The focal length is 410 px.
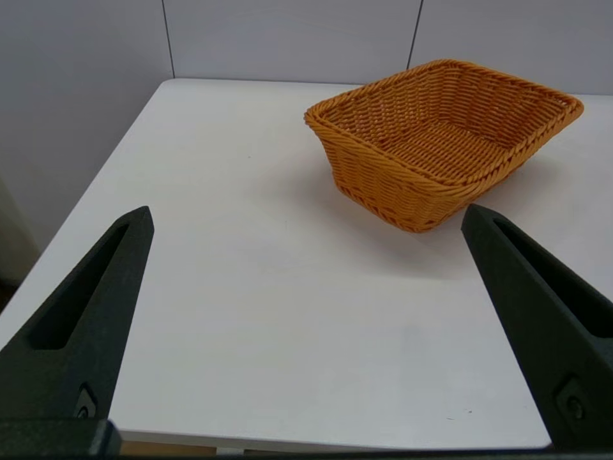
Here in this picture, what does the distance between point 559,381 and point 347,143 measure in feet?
1.09

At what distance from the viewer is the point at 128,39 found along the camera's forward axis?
2.113ft

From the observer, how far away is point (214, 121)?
0.58 metres

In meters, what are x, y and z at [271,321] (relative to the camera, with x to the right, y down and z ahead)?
(-0.030, 0.075, 0.336)

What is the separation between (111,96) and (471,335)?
2.249ft

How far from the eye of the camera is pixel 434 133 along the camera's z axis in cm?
57.9

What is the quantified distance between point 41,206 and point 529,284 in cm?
102.5

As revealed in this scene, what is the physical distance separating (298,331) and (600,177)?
0.46 metres

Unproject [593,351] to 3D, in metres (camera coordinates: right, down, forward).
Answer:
(0.051, 0.021, 0.075)

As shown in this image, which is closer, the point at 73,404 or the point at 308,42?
the point at 73,404

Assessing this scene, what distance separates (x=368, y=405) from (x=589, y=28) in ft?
2.25

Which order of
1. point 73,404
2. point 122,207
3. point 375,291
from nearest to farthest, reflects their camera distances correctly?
point 73,404 → point 375,291 → point 122,207

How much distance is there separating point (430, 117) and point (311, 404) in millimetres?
449

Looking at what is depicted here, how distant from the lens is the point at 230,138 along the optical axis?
0.55 metres

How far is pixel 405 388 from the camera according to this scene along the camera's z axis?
302 millimetres

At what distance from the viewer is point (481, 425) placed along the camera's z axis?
28.5 cm

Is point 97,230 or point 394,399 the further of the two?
point 97,230

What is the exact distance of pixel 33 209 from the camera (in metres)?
0.89

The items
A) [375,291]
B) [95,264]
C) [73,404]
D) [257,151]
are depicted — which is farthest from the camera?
[257,151]

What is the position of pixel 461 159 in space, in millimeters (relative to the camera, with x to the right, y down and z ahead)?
(197, -90, 536)

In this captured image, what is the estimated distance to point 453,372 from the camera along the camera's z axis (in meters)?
0.32

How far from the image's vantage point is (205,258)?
1.254 feet

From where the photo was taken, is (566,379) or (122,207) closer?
(566,379)
